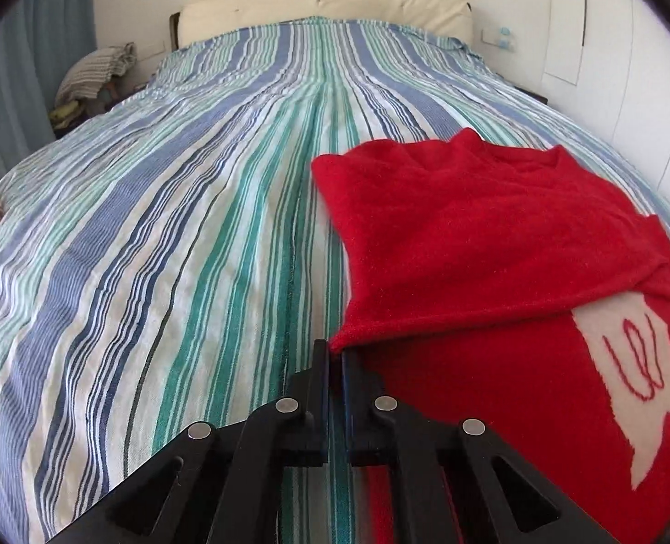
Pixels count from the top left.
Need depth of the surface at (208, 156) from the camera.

23 centimetres

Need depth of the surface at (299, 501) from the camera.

7 centimetres

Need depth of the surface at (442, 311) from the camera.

10 centimetres

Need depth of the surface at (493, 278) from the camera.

11 centimetres

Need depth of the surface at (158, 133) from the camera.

31 centimetres

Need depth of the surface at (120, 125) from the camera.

43 centimetres

